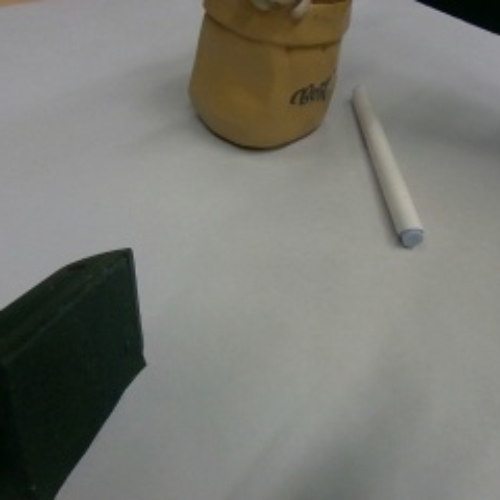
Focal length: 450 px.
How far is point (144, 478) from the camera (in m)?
0.130
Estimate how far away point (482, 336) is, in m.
0.193
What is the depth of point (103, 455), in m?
0.132
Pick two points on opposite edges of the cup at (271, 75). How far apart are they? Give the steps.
True span ~ 7.8 cm
Opposite edges: (192, 75), (336, 75)
Apparent span = 336 - 192 = 144 px
